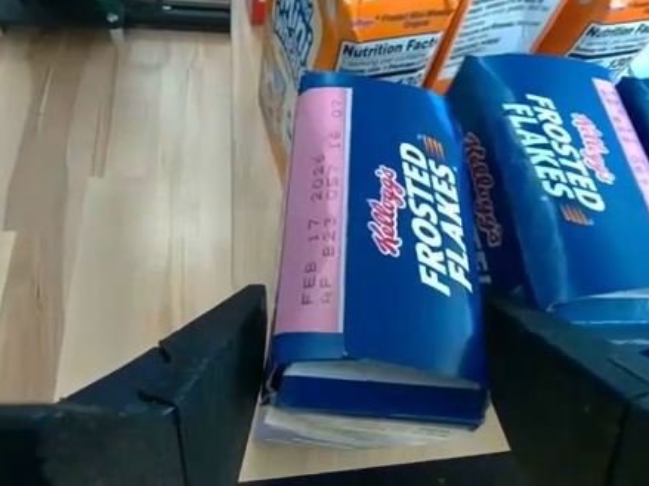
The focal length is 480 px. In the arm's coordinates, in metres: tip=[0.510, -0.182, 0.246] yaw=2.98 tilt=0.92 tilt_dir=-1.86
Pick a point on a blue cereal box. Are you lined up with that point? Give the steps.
Blue cereal box: at (376, 346)
Where the gripper would land if it went straight down: (375, 301)
Offset right in the image: about -0.007 m
Offset up in the image: about -0.018 m
Image right, in the arm's axes = (cos(yaw), sin(yaw)) = (cos(2.98), sin(2.98)) = (-0.987, 0.161)
Image up, in the arm's axes = (-sin(yaw), cos(yaw)) = (-0.161, -0.987)
Move = offset right * image right + offset up * image up = -0.007 * (-0.987, 0.161) + (-0.018) * (-0.161, -0.987) = (0.010, 0.017) m
Target = tip + move = (0.510, -0.182) + (0.010, 0.017) = (0.520, -0.165) m
Length of the move = sqrt(0.010^2 + 0.017^2) = 0.01972 m
Lined up (within 0.02 m)? 0.01972 < 0.02, so yes
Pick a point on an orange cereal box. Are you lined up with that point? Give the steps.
Orange cereal box: at (359, 6)
Where the gripper would land if it went straight down: (375, 301)
Offset right in the image: about -0.006 m
Offset up in the image: about 0.080 m
Image right, in the arm's axes = (cos(yaw), sin(yaw)) = (cos(2.98), sin(2.98)) = (-0.987, 0.161)
Image up, in the arm's axes = (-sin(yaw), cos(yaw)) = (-0.161, -0.987)
Move = offset right * image right + offset up * image up = -0.006 * (-0.987, 0.161) + 0.080 * (-0.161, -0.987) = (-0.007, -0.080) m
Target = tip + move = (0.510, -0.182) + (-0.007, -0.080) = (0.503, -0.262) m
Length of the move = sqrt((-0.007)^2 + (-0.080)^2) = 0.080 m
Lined up (within 0.02 m)? 0.080 >= 0.02, so no
